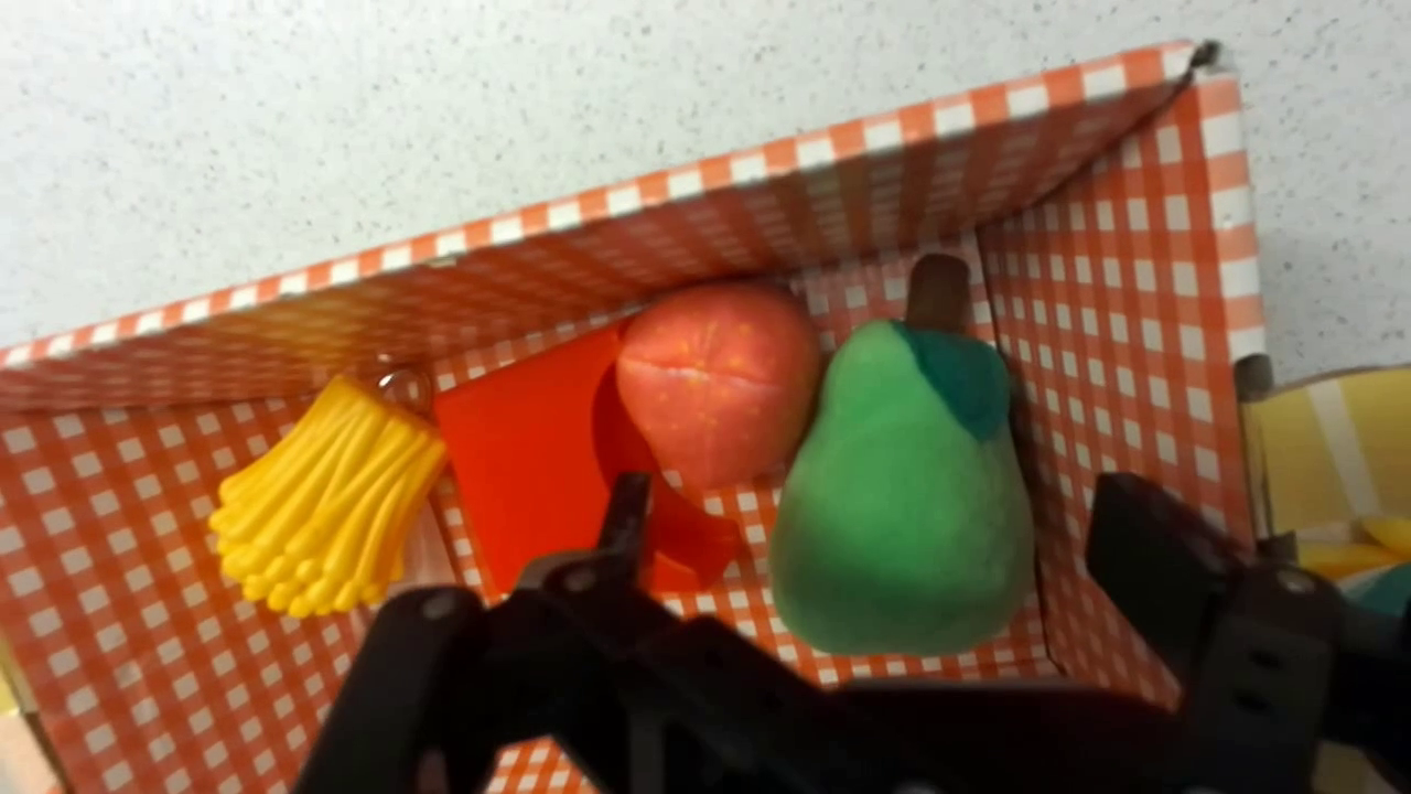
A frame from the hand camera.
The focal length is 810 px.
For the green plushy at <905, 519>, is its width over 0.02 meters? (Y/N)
Y

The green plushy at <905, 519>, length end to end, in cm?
~7.8 centimeters

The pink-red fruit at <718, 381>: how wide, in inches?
~2.0 inches

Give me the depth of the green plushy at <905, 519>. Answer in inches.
~6.9 inches

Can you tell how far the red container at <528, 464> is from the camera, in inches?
~8.6 inches

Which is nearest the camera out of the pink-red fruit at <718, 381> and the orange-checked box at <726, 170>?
the orange-checked box

